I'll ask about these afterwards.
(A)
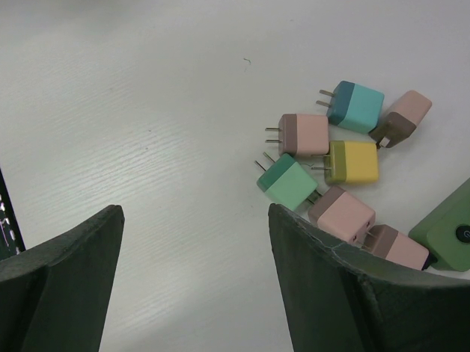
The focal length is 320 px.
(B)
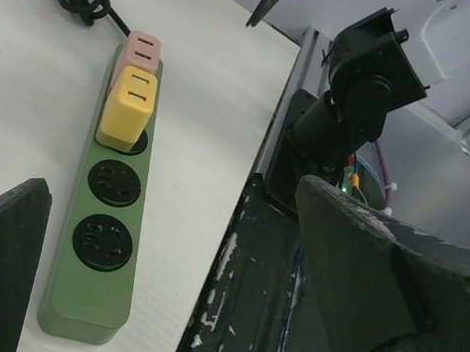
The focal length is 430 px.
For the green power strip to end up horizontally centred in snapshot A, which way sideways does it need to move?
left
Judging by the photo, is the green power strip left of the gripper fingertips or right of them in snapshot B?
left
